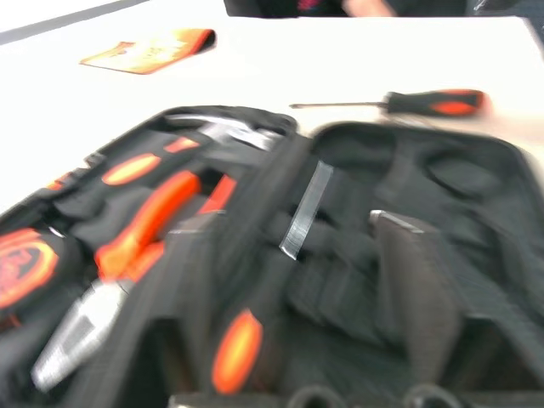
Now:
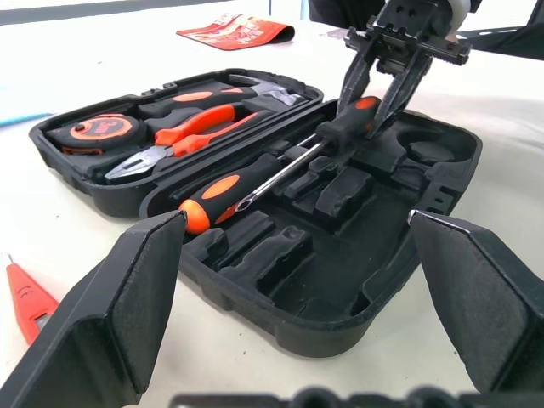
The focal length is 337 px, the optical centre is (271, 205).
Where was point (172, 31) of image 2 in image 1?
[73, 62]
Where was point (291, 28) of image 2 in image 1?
[212, 31]
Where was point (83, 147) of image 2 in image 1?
out of view
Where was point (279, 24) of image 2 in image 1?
[198, 29]
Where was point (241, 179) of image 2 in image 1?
[258, 321]
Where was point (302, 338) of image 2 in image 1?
out of view
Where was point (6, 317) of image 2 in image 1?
out of view
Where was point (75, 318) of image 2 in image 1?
on the gripper
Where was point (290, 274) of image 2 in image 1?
out of view
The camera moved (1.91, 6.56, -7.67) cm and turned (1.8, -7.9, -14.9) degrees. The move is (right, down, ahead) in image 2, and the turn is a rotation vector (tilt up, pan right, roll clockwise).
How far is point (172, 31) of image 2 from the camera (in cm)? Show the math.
Match in image 1: (73, 62)
Lens distortion: small
Corrected for the turn = (73, 62) rotated by (-1.8, 7.9, 14.9) degrees = (171, 45)
Shift in y = 45 - 31 = 14 px
Pixels from centre = 45 - 205 = -160 px
Depth = (focal length * move down - pixels from centre * move ahead) / shift = (337 * 6.56 - (-160) * (-7.67)) / 14 = (2210.72 - 1227.2) / 14 = 983.52 / 14 = 70.3 cm
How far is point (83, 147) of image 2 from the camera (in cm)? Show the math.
Match in image 1: out of view, so can't triangulate
Estimated depth ~ 23.3 cm
